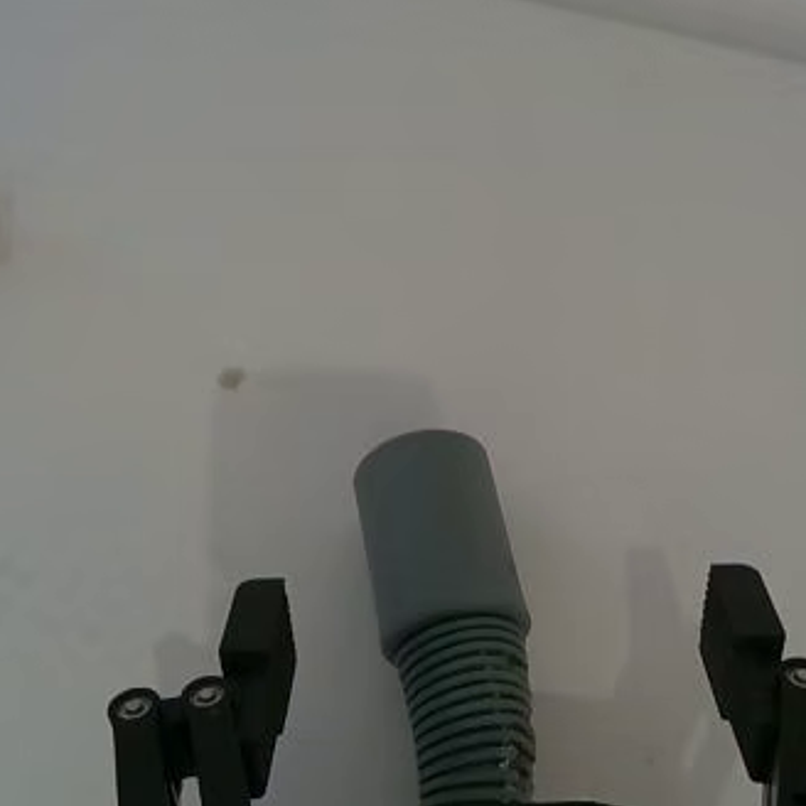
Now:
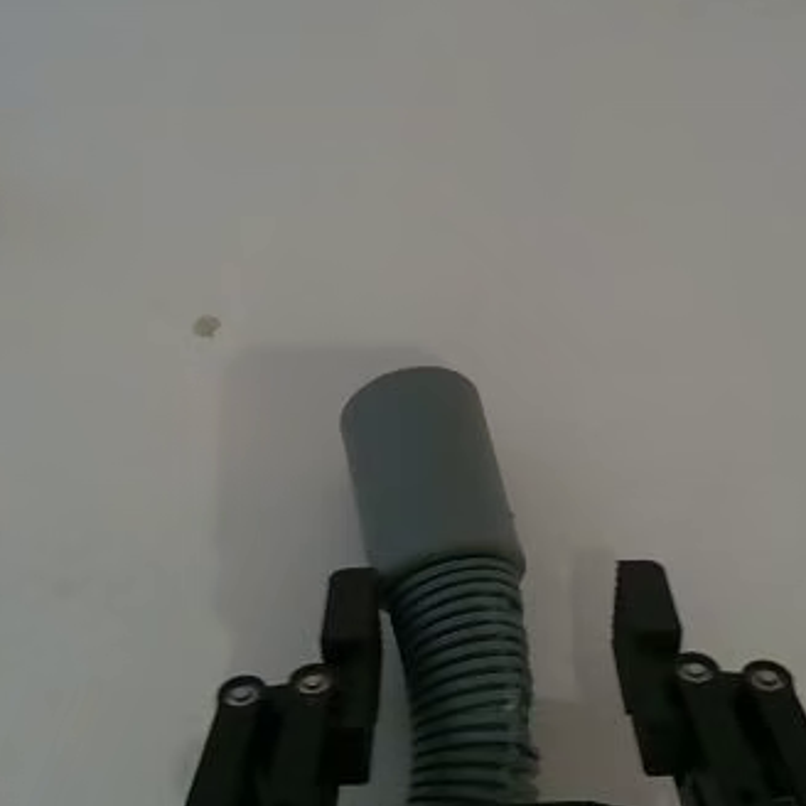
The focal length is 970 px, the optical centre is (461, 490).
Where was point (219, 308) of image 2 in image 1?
[242, 359]
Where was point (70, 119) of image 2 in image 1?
[95, 175]
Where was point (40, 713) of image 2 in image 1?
[65, 747]
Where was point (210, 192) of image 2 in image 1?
[229, 247]
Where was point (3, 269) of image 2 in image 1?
[31, 318]
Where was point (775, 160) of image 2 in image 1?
[766, 222]
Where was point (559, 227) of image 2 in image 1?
[561, 283]
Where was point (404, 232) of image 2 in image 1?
[414, 287]
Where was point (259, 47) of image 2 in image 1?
[276, 108]
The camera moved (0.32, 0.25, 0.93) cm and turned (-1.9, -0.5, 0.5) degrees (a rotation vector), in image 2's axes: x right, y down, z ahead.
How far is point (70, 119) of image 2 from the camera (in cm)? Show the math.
In image 1: (95, 175)
Lens distortion: small
Without the rotation = (95, 175) rotated by (1.9, 0.5, -0.5) degrees = (98, 143)
Disparity in x = 98 - 70 = 28 px
Pixels from centre = 98 - 461 = -363 px
Depth = (focal length * move right - pixels from centre * move ahead) / disparity = (970 * 0.32 - (-363) * 0.93) / 28 = (310.4 - (-337.59)) / 28 = 647.99 / 28 = 23.1 cm
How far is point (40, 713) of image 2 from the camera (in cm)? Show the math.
In image 1: (65, 747)
Lens distortion: small
Without the rotation = (65, 747) rotated by (1.9, 0.5, -0.5) degrees = (80, 715)
Disparity in x = 80 - 40 = 40 px
Pixels from centre = 80 - 461 = -381 px
Depth = (focal length * move right - pixels from centre * move ahead) / disparity = (970 * 0.32 - (-381) * 0.93) / 40 = (310.4 - (-354.33)) / 40 = 664.73 / 40 = 16.6 cm
